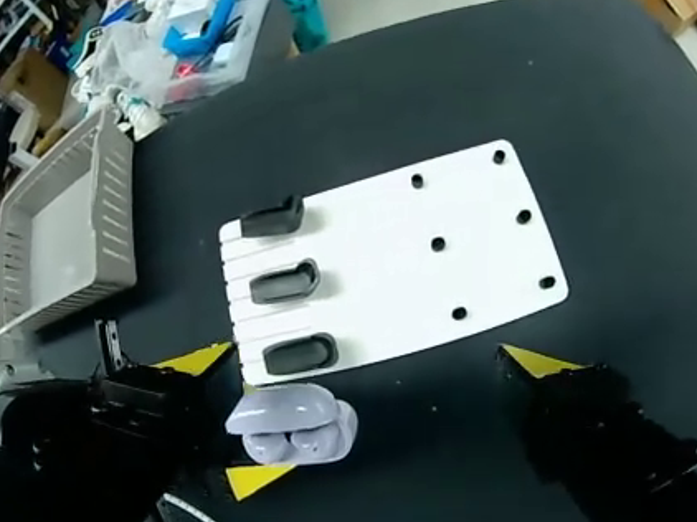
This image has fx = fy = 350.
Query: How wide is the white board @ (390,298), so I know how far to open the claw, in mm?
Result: 159 millimeters.
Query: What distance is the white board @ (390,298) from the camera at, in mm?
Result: 288 millimeters.
